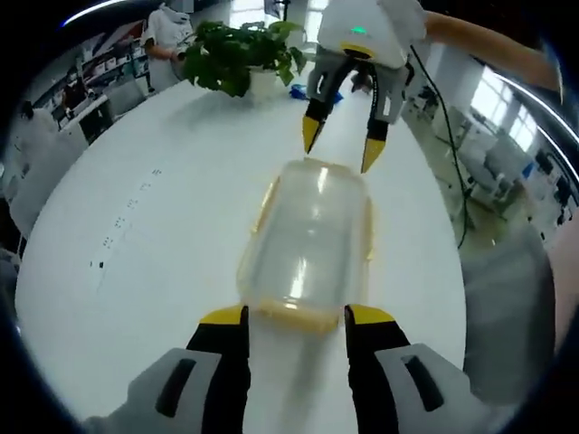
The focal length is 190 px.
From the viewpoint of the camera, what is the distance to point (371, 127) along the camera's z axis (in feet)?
0.569

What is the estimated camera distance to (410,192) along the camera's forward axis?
1.090 ft

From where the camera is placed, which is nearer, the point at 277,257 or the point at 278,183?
the point at 277,257

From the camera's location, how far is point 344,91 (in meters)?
0.695

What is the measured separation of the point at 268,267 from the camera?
0.221m

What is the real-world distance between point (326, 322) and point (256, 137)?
36.6cm

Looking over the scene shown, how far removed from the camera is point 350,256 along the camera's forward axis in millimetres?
240

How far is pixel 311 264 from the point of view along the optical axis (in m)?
0.229

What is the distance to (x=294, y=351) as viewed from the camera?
16.6cm

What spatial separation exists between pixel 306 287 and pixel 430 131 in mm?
3925

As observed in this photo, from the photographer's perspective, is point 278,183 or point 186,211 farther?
point 278,183

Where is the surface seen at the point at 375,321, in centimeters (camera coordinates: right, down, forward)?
(3.8, 5.0, 7.6)

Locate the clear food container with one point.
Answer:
(308, 240)

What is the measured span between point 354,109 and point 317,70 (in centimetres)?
48.4

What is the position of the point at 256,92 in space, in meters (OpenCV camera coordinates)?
(-0.108, -0.340, 0.440)

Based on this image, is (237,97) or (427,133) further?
(427,133)

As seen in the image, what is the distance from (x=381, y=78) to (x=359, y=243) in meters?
0.208

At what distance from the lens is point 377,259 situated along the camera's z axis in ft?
0.790
